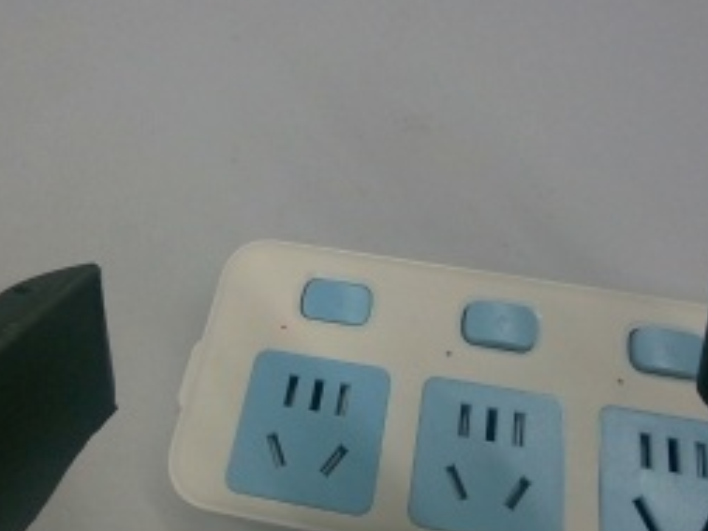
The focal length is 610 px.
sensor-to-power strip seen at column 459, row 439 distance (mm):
143
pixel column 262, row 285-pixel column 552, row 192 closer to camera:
pixel column 262, row 285
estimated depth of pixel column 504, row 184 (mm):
208
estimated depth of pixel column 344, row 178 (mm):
209
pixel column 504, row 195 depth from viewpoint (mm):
205
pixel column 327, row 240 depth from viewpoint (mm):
199
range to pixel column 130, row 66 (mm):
233
